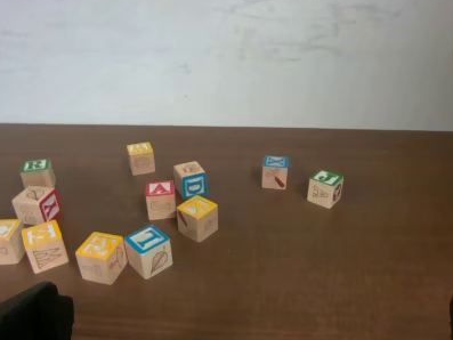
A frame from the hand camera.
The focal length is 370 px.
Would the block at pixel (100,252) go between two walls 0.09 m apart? yes
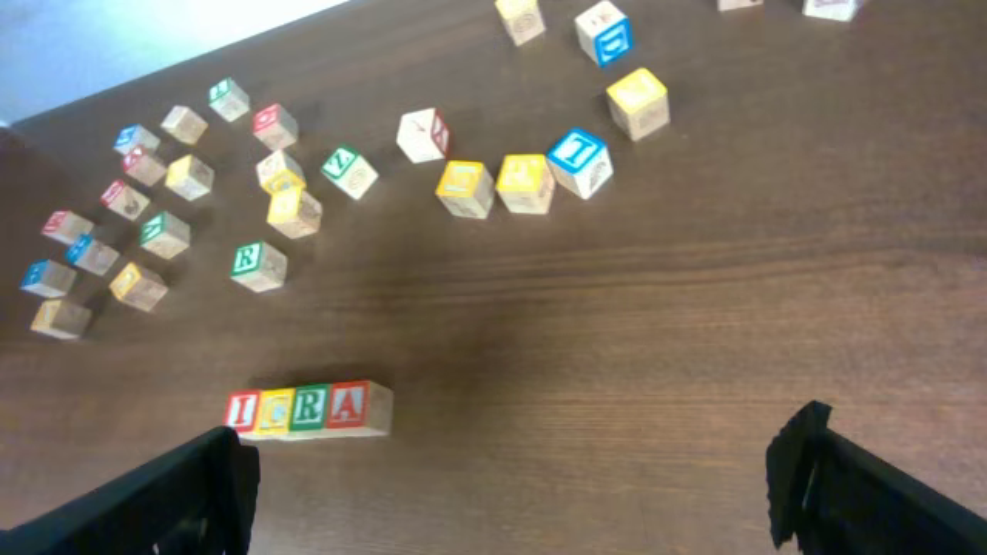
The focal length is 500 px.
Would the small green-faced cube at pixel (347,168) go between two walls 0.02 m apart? no
